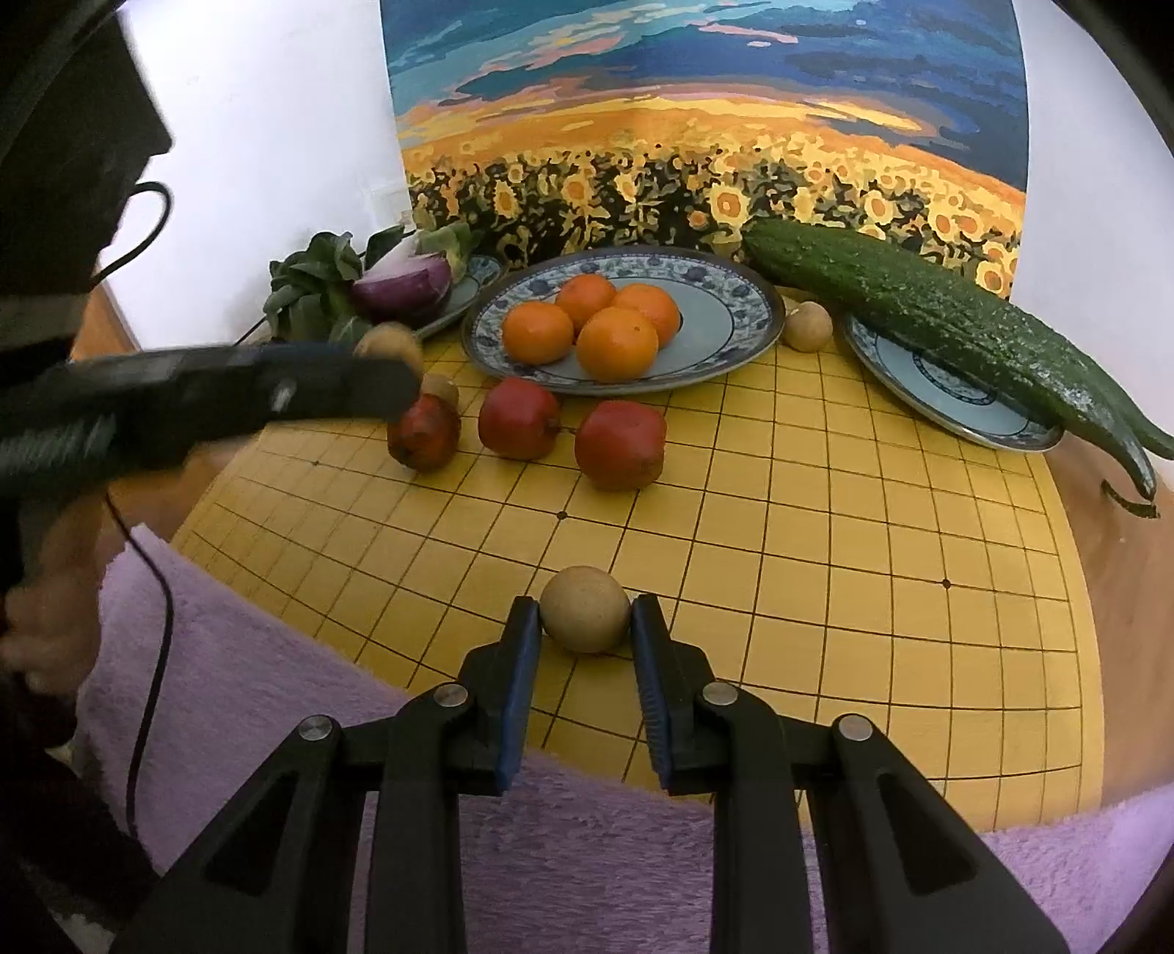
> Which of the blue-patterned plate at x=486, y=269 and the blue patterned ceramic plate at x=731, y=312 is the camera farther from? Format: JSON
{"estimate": "blue-patterned plate"}
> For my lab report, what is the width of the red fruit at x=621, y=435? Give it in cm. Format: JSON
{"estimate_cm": 3.0}
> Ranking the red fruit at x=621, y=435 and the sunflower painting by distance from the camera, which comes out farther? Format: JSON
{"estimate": "sunflower painting"}
